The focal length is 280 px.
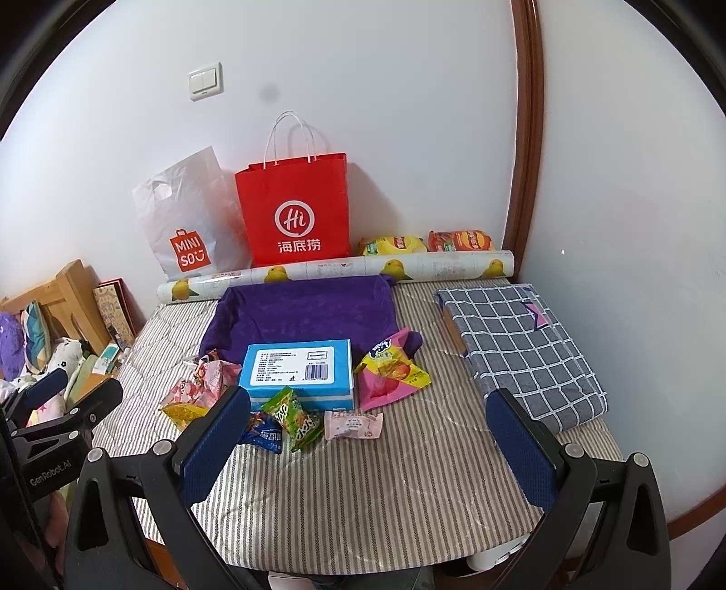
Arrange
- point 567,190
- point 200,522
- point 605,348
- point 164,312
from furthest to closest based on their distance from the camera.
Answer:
point 164,312, point 567,190, point 605,348, point 200,522

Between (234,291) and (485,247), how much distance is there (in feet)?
2.018

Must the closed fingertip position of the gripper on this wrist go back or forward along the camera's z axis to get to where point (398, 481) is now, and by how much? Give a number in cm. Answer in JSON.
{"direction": "forward", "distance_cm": 16.1}

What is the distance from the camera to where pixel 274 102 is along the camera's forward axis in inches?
18.91

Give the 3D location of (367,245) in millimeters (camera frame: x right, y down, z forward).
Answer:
(-3, -152, 659)

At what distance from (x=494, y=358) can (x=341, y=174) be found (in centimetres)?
43.5

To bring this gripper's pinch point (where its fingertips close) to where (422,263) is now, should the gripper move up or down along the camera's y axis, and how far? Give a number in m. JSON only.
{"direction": "up", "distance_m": 0.133}

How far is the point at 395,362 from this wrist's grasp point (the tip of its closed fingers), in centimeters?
25.1

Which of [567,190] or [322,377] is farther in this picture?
[567,190]

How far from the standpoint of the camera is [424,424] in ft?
1.155

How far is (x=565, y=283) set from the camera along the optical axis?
0.564m

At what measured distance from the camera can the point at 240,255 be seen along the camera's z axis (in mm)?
598

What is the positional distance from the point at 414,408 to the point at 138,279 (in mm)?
908

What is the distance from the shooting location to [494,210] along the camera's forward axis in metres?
0.703

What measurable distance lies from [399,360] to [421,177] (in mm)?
486

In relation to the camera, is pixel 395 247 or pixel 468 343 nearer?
pixel 468 343

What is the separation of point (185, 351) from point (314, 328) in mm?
270

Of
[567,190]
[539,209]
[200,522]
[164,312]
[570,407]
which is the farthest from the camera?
[539,209]

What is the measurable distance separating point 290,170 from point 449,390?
0.487 metres

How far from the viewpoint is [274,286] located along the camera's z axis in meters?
0.571

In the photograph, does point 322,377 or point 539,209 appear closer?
point 322,377

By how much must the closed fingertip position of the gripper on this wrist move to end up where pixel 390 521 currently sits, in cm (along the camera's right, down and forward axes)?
(2.4, 20.4, 12.1)

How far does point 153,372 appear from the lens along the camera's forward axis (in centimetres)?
41.1

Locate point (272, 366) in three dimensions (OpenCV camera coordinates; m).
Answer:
(-0.132, 0.078, 0.363)

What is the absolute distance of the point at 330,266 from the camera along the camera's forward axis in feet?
1.881

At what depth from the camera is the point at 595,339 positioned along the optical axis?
470 millimetres

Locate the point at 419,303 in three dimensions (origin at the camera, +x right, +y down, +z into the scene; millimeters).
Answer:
(104, -11, 571)
